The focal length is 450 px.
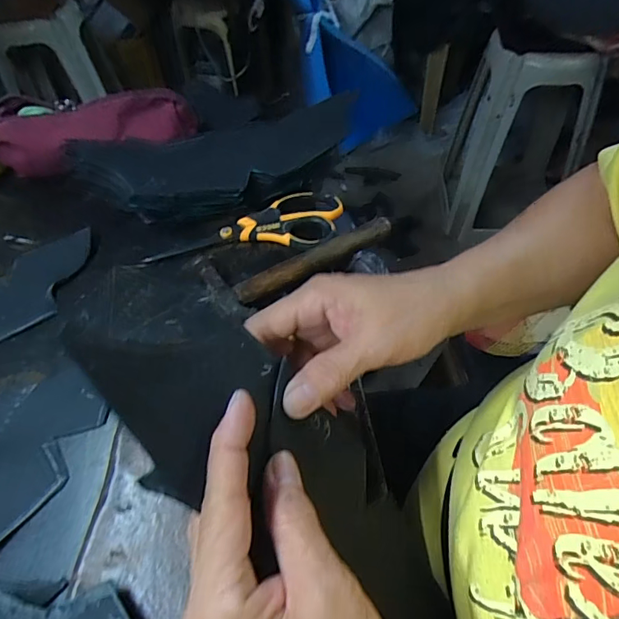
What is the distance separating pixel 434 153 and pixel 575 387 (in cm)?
166.3

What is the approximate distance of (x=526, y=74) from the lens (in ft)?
3.372

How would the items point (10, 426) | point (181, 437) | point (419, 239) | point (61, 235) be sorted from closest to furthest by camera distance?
point (181, 437)
point (10, 426)
point (61, 235)
point (419, 239)

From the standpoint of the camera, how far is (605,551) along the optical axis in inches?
6.97

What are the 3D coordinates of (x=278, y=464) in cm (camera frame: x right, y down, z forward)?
(-1.4, 7.1, 20.6)

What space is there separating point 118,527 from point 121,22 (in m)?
2.490

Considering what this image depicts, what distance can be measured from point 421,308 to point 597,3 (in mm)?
1038

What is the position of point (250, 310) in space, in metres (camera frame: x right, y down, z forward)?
(-0.050, 0.001, 0.381)

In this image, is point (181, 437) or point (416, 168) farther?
point (416, 168)

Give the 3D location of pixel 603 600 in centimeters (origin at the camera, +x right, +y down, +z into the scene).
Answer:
(11.2, 11.1, 17.1)

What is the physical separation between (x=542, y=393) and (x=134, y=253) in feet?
1.284

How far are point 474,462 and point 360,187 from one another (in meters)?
1.477

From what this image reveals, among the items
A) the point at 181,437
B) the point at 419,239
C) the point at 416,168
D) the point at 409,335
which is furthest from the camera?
the point at 416,168

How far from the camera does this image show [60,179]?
533 millimetres

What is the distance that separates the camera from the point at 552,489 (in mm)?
201

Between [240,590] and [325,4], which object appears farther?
[325,4]

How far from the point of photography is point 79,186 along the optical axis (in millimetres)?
514

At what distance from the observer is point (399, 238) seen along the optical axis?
59.77 inches

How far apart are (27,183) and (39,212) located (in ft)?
0.190

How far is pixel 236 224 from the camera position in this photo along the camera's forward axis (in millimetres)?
468

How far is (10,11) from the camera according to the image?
1.402 metres

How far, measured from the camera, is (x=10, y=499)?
1.029 ft

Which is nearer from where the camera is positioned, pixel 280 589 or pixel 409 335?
pixel 280 589
